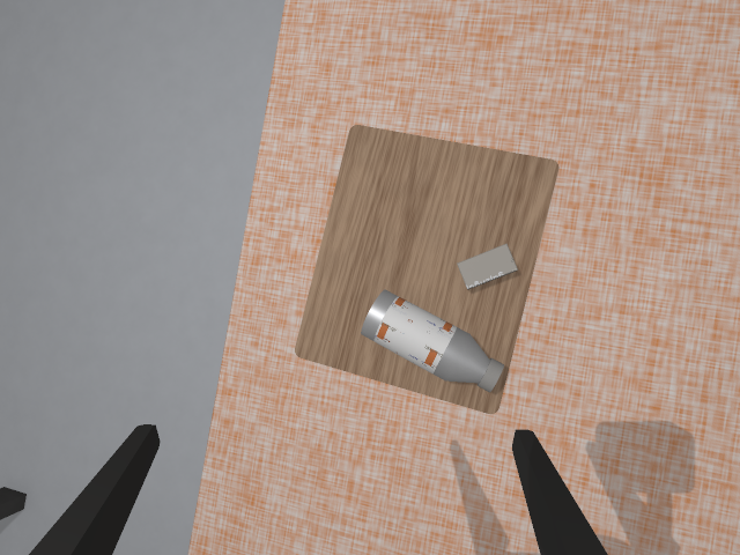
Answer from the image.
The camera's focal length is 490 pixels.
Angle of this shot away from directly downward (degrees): 13
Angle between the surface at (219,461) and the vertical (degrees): 90
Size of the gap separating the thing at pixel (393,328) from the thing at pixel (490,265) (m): 0.037
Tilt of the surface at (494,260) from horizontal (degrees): 0
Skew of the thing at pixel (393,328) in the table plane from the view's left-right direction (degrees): 28
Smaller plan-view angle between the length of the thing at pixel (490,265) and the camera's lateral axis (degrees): 21
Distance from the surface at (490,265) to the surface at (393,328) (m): 0.113
